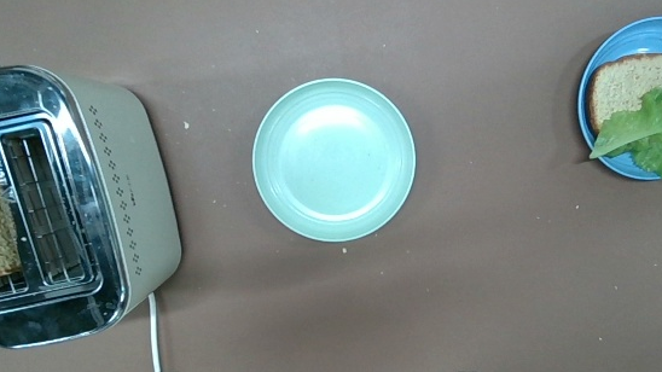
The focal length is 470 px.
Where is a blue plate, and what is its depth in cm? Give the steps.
Pixel: (335, 158)
Edge pixels: (253, 160), (414, 160)
Size in the image = 414 - 253 = 161 px
True size ≈ 19.8 cm
Depth = focal length · true size / size in the image = 470 · 19.8 / 161 = 57.8 cm
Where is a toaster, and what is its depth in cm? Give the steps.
Pixel: (65, 143)
Edge pixels: (70, 75), (70, 338)
Size in the image = 338 - 75 = 263 px
True size ≈ 24.2 cm
Depth = focal length · true size / size in the image = 470 · 24.2 / 263 = 43.2 cm
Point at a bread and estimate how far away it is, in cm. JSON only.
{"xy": [619, 85], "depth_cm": 57.8}
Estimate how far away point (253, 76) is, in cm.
57.6
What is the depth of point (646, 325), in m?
0.647
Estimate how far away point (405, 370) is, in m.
0.642
